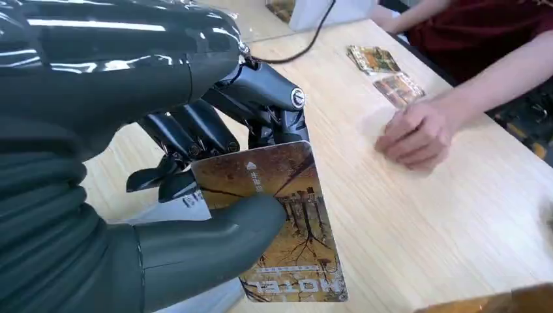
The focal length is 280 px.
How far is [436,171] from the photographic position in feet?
0.984

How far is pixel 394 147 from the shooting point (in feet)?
0.915

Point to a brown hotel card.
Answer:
(305,238)

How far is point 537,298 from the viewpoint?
5.51 inches

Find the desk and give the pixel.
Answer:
[456,222]

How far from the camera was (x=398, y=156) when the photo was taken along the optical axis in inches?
11.12

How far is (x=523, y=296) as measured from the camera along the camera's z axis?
14.4cm
